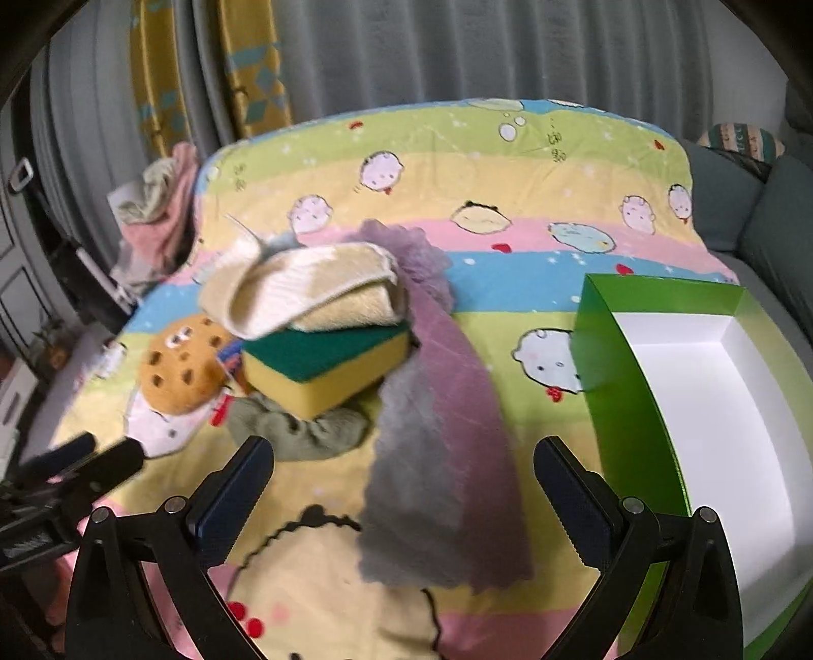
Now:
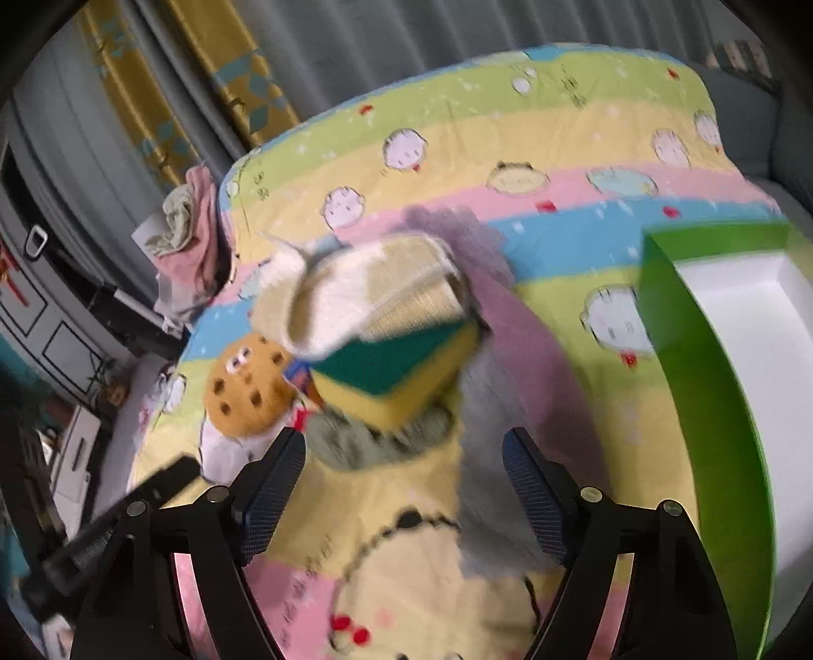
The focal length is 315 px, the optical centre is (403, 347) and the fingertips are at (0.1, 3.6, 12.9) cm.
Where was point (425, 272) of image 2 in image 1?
[366, 278]
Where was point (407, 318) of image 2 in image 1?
[341, 316]
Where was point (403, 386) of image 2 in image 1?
[326, 379]
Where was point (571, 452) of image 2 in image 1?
[480, 472]
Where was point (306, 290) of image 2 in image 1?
[254, 277]
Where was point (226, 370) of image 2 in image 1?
[165, 345]
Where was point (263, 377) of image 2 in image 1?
[198, 357]
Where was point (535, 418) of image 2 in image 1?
[451, 435]
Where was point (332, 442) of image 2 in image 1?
[250, 428]
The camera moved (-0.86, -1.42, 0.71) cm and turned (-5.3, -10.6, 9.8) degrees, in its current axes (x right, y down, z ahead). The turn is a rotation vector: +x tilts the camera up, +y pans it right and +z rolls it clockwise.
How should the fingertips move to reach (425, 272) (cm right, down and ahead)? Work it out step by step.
Same point in image 1: (366, 278)
Lens distortion: small
With the camera's turn undone = (366, 278) rotated by (5.3, 10.6, -9.8) degrees = (410, 250)
Shift in y = 250 - 272 = -22 px
Pixels from centre = 250 - 347 = -97 px
Depth = (focal length * move down - pixels from centre * move ahead) / shift = (315 * (-1.42) - (-97) * 0.71) / (-22) = (-447.3 - (-68.87)) / (-22) = -378.43 / (-22) = 17.2 cm
Right of the camera = (x - centre x) * depth / focal length = (425 - 403) * 17.2 / 315 = 1.2 cm
Down from the camera = (y - centre y) * depth / focal length = (272 - 347) * 17.2 / 315 = -4.1 cm
Offset = (right, down, depth) - fingertips = (1.2, -4.1, 17.2) - (0.1, 3.6, 12.9) = (1.1, -7.7, 4.3) cm
If I closed now, would that point be between the fingertips? no
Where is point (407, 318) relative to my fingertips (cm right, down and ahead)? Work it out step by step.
Same point in image 1: (341, 316)
Lens distortion: small
With the camera's turn undone = (341, 316) rotated by (5.3, 10.6, -9.8) degrees = (393, 293)
Shift in y = 293 - 318 = -25 px
Pixels from centre = 293 - 347 = -54 px
Depth = (focal length * move down - pixels from centre * move ahead) / shift = (315 * (-1.42) - (-54) * 0.71) / (-25) = (-447.3 - (-38.34)) / (-25) = -408.96 / (-25) = 16.4 cm
Right of the camera = (x - centre x) * depth / focal length = (407 - 403) * 16.4 / 315 = 0.2 cm
Down from the camera = (y - centre y) * depth / focal length = (318 - 347) * 16.4 / 315 = -1.5 cm
Offset = (right, down, depth) - fingertips = (0.2, -1.5, 16.4) - (0.1, 3.6, 12.9) = (0.1, -5.1, 3.5) cm
If I closed now, would that point be between the fingertips? no
